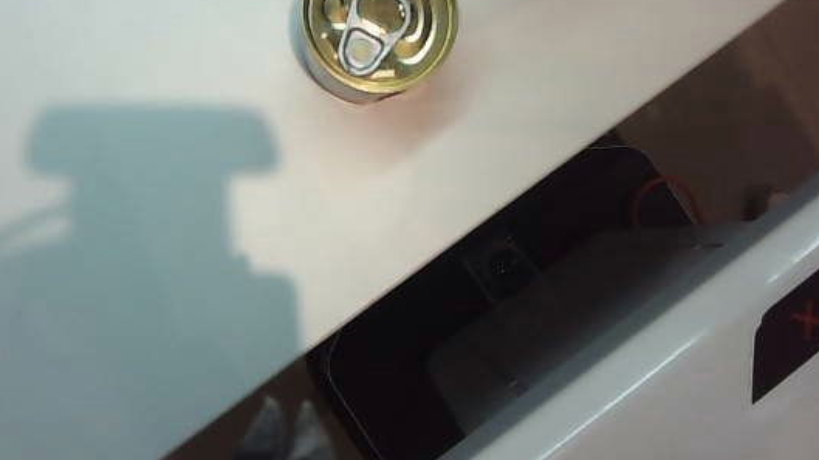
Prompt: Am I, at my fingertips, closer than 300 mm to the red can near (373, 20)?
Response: yes

